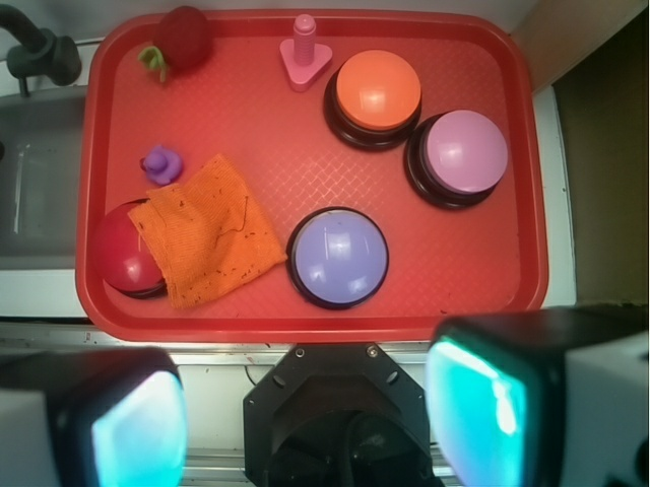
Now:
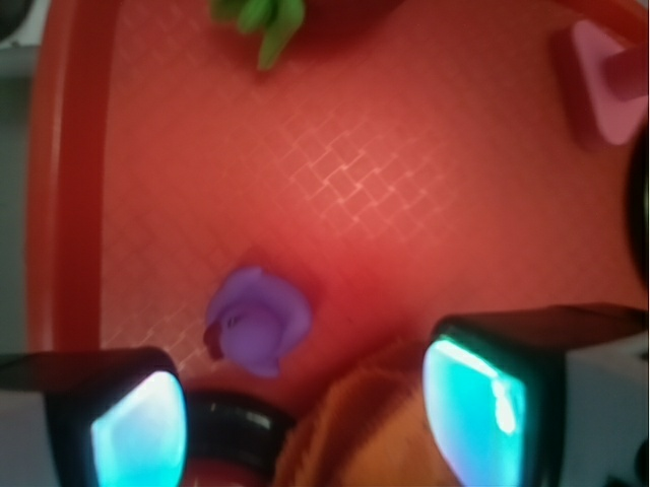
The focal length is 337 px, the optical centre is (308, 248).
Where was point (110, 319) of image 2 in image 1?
[110, 175]
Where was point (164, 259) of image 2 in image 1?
[130, 151]
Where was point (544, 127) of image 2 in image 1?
[278, 87]
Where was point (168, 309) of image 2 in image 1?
[132, 169]
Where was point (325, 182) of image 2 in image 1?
[189, 118]
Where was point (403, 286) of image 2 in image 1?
[222, 153]
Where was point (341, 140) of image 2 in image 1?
[194, 103]
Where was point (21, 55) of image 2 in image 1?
[79, 89]
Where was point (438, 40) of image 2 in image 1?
[229, 64]
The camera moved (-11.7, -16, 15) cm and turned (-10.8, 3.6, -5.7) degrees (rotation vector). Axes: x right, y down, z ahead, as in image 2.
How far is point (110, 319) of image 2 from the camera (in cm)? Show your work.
Match in image 1: (110, 175)
Lens distortion: too large to triangulate
Depth ≈ 11.2 cm
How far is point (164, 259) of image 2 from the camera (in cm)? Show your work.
Match in image 1: (130, 151)
Lens distortion: small
With the camera's turn undone = (130, 151) rotated by (10.8, -3.6, 5.7) degrees = (101, 51)
Disparity in y = 51 − 259 = -208 px
Pixels from centre = 51 − 248 = -197 px
Depth = (focal length × move down − pixels from centre × move ahead) ÷ disparity = (337 × (-16) − (-197) × 15) ÷ (-208) = (-5392 − (-2955)) ÷ (-208) = -2437 ÷ (-208) = 11.7 cm
